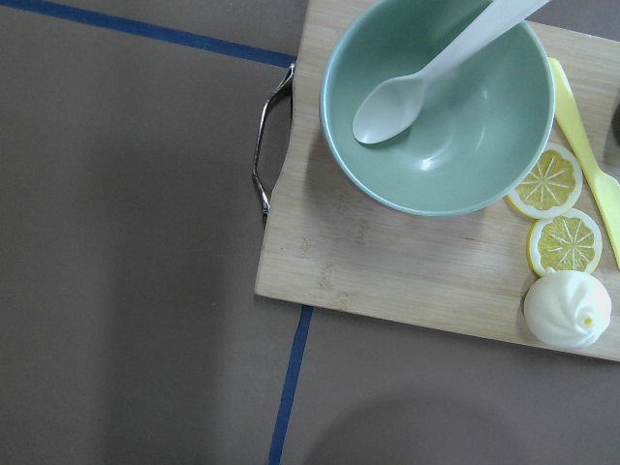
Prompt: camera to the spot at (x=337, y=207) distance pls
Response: 33.6 cm, roughly.

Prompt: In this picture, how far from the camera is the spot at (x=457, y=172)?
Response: Roughly 30.0 cm from the viewpoint.

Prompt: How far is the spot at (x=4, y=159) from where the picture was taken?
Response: Around 33.8 cm.

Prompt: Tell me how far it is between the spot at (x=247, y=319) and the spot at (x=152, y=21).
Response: ~23.6 cm

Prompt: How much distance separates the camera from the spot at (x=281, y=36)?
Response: Maybe 33.8 cm.

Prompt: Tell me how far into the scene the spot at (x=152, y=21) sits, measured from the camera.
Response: Its depth is about 33.4 cm.

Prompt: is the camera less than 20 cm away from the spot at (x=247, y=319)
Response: nope

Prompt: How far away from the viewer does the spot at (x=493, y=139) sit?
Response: It's roughly 29.5 cm from the lens.

